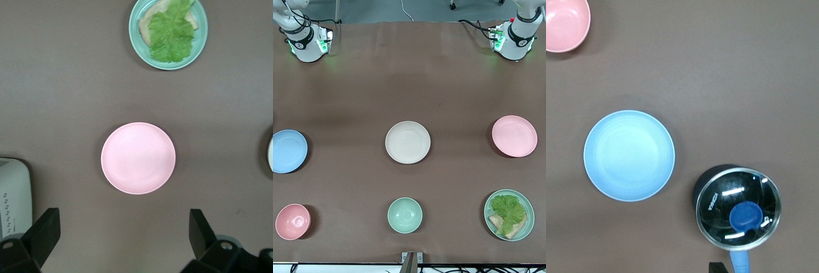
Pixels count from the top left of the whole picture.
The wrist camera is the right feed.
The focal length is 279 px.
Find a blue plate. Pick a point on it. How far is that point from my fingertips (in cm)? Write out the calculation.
Where the fingertips would meet: at (627, 268), depth ≈ 16.4 cm
Blue plate: at (629, 155), depth ≈ 62.3 cm
Ahead = object depth - fingertip depth = 62.3 - 16.4 = 45.9 cm
Right of the fingertips ≈ -2.5 cm
Down from the fingertips ≈ -8.6 cm
Total distance = √(ahead² + right² + down²) = √(45.9² + (-2.5)² + (-8.6)²) = 46.8 cm
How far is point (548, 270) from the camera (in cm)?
66.1
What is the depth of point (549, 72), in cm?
59.9
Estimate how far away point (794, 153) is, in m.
0.618
